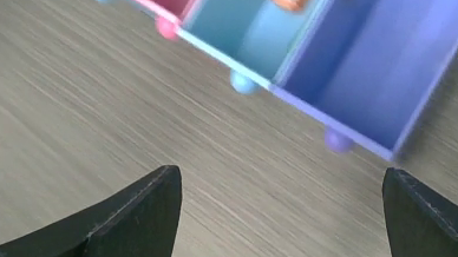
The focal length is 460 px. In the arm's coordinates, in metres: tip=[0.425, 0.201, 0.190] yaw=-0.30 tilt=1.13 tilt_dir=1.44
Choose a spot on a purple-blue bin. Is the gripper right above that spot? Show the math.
Purple-blue bin: pixel (364, 71)
Spot straight below the gripper: (369, 204)
Offset right in the picture ≈ 0.001 m
Offset up in the picture ≈ 0.089 m
Picture right, in the arm's axes = (cos(yaw), sin(yaw)) = (cos(-0.30), sin(-0.30)) = (0.955, -0.296)
Picture up, in the arm's axes = (-sin(yaw), cos(yaw)) = (0.296, 0.955)
Move = offset right × picture right + offset up × picture up = 0.001 × (0.955, -0.296) + 0.089 × (0.296, 0.955) = (0.027, 0.085) m
Goal = tip + move = (0.425, 0.201) + (0.027, 0.085) = (0.452, 0.286) m
Distance to move = √(0.027² + 0.085²) = 0.089 m
Lined up (within 0.02 m)? 0.089 ≥ 0.02, so no
